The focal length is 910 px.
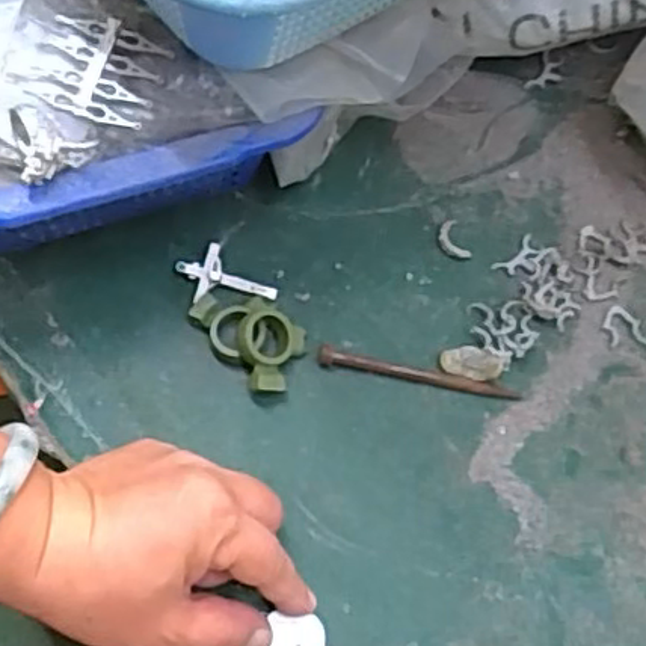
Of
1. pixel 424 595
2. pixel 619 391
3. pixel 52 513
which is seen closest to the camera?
pixel 52 513

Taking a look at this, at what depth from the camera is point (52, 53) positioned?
1.245 ft

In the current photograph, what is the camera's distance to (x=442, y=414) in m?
0.423

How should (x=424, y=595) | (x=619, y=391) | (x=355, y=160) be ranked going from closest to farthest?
(x=424, y=595) → (x=619, y=391) → (x=355, y=160)

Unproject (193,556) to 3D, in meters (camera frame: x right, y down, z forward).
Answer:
(-0.046, 0.083, 0.328)

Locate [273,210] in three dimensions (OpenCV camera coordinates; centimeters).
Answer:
(-2.5, -5.7, 46.4)

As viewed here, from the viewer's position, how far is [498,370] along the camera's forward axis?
42.9 cm

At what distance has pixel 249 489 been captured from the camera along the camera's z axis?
1.192ft

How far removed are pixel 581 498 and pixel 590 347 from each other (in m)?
0.073

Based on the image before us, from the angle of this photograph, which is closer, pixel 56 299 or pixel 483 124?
pixel 56 299

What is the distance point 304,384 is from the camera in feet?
1.398

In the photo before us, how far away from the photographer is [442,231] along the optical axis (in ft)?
1.511

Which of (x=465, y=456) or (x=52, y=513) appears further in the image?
(x=465, y=456)

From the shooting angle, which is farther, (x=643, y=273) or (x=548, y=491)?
(x=643, y=273)

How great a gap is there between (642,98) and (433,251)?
12.1cm

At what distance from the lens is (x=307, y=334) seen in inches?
17.00

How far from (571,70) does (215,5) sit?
0.272m

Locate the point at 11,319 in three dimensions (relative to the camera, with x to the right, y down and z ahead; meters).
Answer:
(-0.148, -0.002, 0.431)

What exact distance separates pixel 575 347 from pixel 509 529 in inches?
3.72

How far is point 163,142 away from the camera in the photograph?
0.377 meters

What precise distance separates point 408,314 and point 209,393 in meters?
0.103

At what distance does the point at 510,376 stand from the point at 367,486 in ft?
0.280

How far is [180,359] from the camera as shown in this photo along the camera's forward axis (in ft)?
1.400
